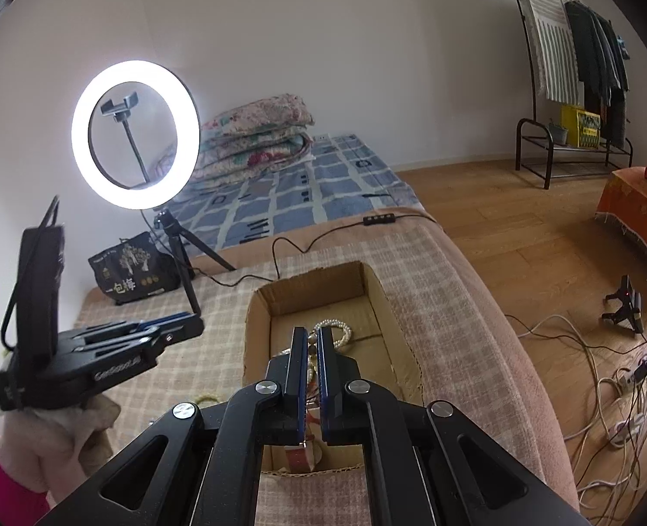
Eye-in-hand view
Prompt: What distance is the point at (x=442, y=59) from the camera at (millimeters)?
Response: I'd say 1151 mm.

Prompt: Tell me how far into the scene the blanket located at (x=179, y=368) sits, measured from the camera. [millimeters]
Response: About 355 mm.

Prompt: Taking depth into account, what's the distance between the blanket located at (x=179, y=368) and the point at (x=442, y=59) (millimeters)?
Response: My estimate is 1884 mm.

